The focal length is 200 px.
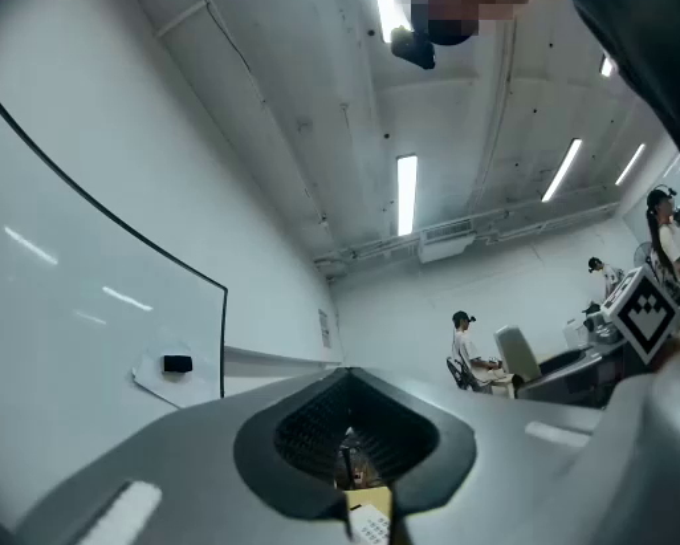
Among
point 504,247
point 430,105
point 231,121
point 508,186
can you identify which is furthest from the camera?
point 504,247

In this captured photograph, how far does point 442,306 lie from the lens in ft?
10.314

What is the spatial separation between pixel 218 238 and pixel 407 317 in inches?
117.04

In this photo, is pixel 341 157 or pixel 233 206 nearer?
pixel 233 206

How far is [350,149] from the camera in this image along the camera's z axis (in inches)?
79.91

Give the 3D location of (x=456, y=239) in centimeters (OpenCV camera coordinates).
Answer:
(191.6, -55.9, 296.6)

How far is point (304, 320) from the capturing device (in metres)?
2.209

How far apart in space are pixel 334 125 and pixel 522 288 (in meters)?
4.015

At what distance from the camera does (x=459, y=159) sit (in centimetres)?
223.5

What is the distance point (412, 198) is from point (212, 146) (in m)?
1.999

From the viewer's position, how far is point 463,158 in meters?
2.218

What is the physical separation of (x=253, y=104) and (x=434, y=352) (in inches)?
151.45

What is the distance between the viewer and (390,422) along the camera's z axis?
7.0 centimetres

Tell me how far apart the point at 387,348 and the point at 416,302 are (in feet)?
3.043

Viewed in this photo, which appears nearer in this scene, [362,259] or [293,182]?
[293,182]

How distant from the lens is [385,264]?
12.292 ft

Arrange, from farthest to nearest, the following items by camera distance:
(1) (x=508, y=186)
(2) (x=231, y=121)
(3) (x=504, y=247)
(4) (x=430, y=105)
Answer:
(3) (x=504, y=247) → (1) (x=508, y=186) → (4) (x=430, y=105) → (2) (x=231, y=121)

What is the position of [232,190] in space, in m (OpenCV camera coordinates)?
(-0.882, -0.670, 1.486)

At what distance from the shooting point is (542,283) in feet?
9.035

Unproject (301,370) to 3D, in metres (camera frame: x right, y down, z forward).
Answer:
(-0.430, 1.067, 2.039)

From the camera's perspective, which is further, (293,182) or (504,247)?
(504,247)

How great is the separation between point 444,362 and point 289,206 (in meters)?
3.215

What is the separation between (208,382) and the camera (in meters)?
0.655
